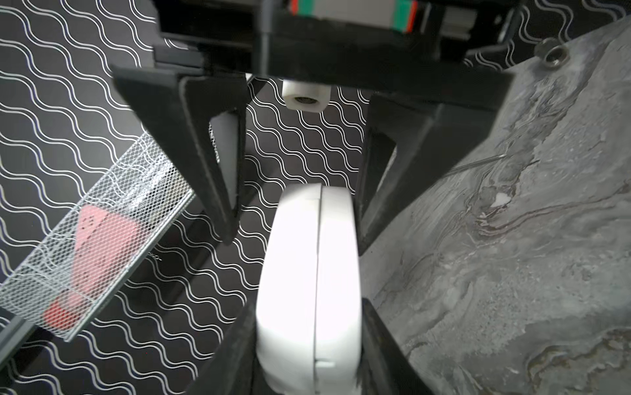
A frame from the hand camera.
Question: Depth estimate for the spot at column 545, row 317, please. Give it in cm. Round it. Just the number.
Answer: 18

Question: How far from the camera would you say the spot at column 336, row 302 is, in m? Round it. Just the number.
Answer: 0.08

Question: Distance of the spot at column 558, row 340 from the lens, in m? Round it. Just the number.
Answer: 0.17

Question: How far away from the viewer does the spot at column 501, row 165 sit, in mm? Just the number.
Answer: 304

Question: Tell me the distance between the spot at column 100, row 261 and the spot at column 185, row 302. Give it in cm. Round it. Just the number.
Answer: 21

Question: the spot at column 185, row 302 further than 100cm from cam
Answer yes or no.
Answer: No.

